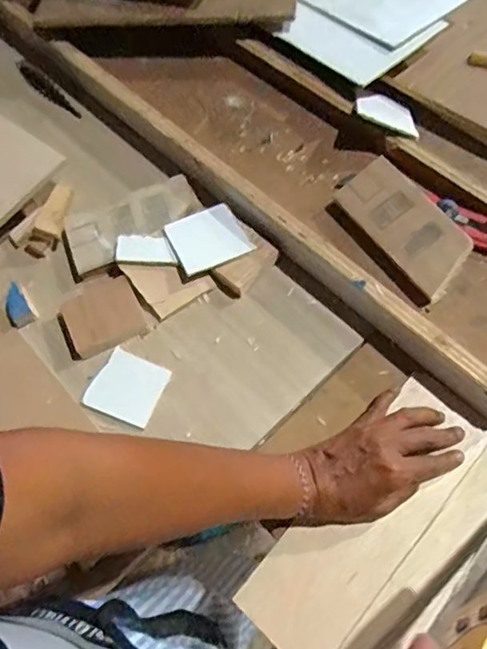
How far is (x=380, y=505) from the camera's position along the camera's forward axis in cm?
41.5

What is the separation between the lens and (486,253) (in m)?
0.50

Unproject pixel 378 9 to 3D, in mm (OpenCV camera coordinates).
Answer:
(145, -340, 583)

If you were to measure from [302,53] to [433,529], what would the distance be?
491mm

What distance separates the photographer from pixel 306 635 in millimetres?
404

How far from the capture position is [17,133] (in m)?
0.55

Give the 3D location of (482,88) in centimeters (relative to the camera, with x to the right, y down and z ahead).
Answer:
(25.2, -24.9, 57.1)

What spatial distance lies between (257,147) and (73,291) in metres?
0.24

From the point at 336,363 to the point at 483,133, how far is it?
0.952ft

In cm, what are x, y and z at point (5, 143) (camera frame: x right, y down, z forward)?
(-23.8, -18.1, 54.7)

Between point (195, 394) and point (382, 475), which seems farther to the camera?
point (195, 394)

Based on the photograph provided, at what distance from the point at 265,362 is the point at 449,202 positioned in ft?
0.75

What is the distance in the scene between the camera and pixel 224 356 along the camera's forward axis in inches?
19.78

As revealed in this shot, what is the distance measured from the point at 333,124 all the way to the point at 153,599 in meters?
0.48

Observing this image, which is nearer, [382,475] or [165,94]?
[382,475]

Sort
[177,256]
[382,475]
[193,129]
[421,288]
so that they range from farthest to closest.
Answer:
[193,129] → [177,256] → [421,288] → [382,475]

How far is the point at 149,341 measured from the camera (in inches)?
20.19

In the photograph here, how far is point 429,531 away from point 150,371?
26.9cm

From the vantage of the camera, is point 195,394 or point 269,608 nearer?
point 269,608

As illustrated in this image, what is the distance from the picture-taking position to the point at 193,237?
1.748 feet

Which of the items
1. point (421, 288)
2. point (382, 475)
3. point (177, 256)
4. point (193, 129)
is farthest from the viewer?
point (193, 129)

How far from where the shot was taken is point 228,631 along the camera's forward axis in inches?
21.56

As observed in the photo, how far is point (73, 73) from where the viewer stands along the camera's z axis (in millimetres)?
615
